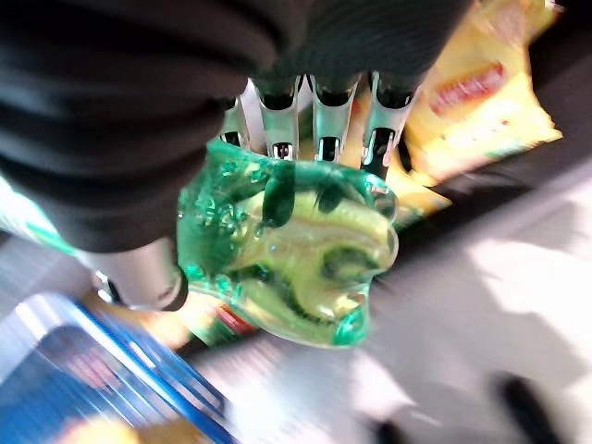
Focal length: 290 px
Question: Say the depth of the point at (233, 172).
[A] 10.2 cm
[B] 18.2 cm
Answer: A

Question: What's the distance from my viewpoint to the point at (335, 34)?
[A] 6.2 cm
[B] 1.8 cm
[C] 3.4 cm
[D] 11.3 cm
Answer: A

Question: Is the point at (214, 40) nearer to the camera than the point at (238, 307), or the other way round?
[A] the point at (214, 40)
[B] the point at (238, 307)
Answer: A

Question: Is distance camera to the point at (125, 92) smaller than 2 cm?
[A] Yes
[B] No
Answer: B

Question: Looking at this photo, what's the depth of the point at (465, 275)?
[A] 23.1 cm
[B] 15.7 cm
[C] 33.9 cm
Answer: A

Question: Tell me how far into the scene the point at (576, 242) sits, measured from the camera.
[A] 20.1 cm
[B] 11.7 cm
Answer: A

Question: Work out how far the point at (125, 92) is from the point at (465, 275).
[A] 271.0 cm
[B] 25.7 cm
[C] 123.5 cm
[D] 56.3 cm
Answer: B

